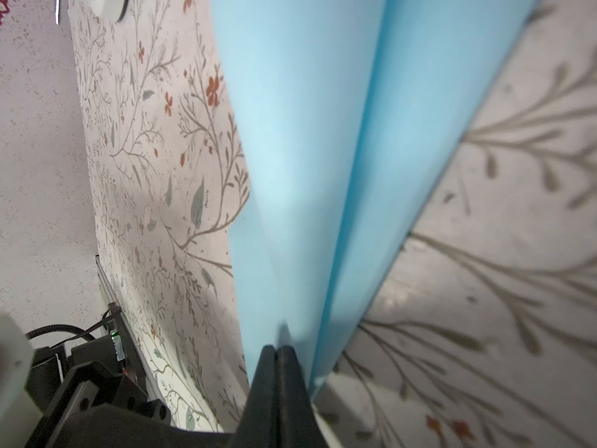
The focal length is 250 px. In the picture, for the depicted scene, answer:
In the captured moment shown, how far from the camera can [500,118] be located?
47 mm

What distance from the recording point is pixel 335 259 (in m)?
0.072

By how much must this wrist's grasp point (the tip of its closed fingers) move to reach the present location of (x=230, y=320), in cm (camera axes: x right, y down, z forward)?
(-2.8, -0.1, 3.4)

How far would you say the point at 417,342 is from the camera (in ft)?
0.208

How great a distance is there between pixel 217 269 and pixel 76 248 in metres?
0.630

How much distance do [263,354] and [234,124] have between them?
85mm

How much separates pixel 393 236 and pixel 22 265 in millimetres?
743

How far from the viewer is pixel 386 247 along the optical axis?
64mm

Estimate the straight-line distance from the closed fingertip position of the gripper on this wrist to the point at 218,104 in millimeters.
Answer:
104

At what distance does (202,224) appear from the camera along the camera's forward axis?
0.452 feet

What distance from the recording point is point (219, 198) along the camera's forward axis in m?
0.121

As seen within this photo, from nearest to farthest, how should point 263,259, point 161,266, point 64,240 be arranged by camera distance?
point 263,259, point 161,266, point 64,240

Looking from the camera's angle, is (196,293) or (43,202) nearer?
(196,293)

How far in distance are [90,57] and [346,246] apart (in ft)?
1.456

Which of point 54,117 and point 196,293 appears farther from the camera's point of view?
point 54,117

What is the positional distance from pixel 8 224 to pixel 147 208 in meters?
0.515

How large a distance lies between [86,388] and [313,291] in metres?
0.144

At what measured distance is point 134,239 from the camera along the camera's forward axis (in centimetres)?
26.2

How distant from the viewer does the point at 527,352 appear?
0.162ft

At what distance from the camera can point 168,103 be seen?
149 mm

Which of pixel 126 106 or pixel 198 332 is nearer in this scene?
pixel 198 332

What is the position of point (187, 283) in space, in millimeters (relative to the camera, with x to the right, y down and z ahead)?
(-76, 38, 166)

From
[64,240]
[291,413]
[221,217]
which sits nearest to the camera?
[291,413]

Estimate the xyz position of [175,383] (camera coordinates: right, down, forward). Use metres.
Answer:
(-0.111, 0.134, 0.220)

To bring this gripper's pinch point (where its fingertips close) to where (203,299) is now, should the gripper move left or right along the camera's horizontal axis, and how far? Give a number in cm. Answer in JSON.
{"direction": "left", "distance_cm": 5.0}

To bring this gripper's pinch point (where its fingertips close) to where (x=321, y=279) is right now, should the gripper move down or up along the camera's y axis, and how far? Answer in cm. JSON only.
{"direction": "up", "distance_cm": 3.3}

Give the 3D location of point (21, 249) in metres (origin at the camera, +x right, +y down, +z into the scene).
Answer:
(-0.577, 0.049, 0.480)
